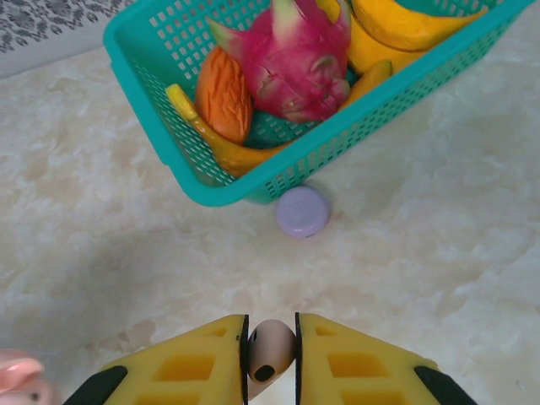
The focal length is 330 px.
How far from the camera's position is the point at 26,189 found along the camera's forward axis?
1.388 feet

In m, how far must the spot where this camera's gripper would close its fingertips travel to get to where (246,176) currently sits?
0.14

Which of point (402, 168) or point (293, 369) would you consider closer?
point (293, 369)

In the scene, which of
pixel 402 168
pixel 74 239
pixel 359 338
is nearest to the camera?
pixel 359 338

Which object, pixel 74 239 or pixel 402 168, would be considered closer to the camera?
pixel 402 168

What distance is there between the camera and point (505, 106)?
31.1 centimetres

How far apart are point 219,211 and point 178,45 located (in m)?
0.20

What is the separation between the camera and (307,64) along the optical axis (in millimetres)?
272

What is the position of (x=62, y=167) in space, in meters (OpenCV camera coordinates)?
(-0.267, -0.050, 0.422)

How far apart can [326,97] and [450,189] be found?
0.14 meters

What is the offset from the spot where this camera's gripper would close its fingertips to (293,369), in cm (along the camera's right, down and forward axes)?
(1.8, 9.7, 17.5)

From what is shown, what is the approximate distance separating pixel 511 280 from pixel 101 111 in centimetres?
49.3

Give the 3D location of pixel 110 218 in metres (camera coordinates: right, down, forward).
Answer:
(-0.179, 0.015, 0.372)

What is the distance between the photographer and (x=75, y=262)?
0.36 metres

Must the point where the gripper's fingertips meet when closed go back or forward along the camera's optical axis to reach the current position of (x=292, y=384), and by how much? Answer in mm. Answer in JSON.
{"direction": "forward", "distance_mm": 171}

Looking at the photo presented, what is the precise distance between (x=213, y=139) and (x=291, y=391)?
0.731 ft

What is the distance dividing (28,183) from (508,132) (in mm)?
548

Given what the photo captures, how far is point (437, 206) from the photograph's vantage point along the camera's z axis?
0.953ft

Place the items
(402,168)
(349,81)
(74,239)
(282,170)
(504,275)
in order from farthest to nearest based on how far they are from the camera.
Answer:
(74,239) > (349,81) > (402,168) > (504,275) > (282,170)

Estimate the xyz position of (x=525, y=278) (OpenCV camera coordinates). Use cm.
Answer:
(19.7, 5.6, 25.3)

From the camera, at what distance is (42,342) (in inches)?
13.09

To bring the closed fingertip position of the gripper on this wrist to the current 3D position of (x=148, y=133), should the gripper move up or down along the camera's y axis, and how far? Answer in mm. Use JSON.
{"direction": "up", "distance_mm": 93}

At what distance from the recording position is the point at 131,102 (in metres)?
0.28

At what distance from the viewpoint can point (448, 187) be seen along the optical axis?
0.29 m

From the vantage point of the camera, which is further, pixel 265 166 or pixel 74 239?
pixel 74 239

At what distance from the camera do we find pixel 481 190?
287 mm

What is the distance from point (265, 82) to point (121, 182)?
0.21 meters
